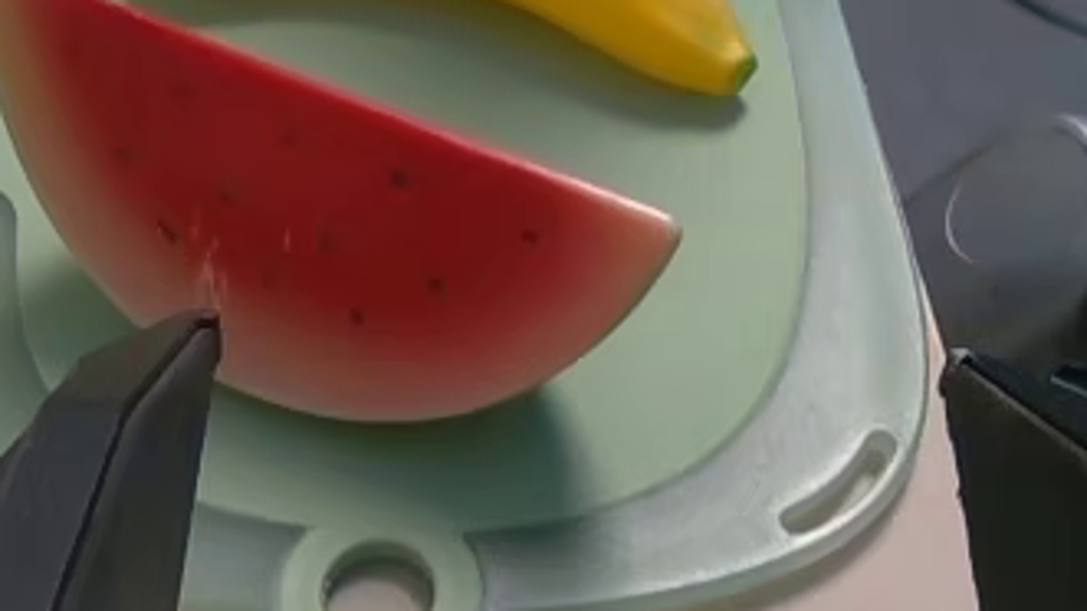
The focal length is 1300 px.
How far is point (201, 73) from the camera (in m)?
0.203
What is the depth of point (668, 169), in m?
0.283
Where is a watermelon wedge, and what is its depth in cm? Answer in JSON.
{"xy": [395, 271], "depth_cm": 20.3}
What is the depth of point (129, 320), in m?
0.256
